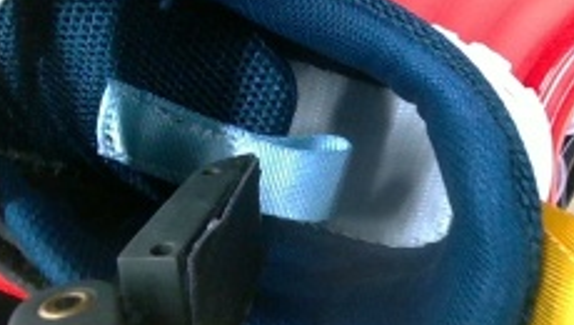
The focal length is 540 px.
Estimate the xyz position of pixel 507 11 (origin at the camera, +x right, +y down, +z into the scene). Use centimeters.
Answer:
(7.3, -5.0, 16.9)

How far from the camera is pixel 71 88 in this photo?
0.381ft

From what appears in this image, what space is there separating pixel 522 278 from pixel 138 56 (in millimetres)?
84

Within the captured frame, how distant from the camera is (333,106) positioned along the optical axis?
0.13 m

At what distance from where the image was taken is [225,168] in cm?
9.7

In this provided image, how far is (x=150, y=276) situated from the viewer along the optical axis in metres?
0.07

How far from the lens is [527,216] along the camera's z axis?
0.07m

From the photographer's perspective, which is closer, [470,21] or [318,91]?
[318,91]

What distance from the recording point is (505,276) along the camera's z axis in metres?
0.07

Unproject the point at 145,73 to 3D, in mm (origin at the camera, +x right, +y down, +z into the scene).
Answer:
(-28, -18, 117)

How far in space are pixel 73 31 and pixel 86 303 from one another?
0.195 feet

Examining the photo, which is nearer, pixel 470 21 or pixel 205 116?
pixel 205 116

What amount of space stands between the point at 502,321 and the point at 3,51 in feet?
0.32

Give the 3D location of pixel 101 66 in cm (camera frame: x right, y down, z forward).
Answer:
(-3.6, -1.9, 11.4)

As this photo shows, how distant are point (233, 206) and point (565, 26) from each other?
0.14 metres

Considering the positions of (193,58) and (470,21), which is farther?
(470,21)

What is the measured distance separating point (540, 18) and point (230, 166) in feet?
0.41

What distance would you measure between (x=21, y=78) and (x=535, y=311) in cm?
10.2

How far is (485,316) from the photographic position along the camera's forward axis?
0.250ft

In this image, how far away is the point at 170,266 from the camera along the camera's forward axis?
71 mm

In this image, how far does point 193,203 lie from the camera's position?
8.5 cm
